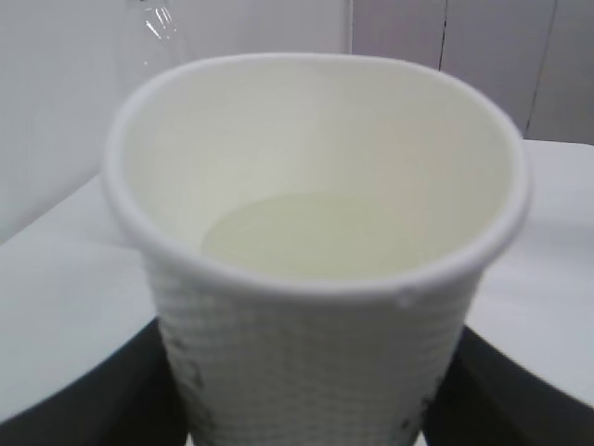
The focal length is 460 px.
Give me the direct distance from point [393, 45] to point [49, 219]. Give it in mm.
1768
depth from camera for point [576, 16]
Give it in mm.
1645
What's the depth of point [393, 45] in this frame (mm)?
1951
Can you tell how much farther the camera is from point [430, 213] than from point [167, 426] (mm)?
26
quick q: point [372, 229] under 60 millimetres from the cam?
no
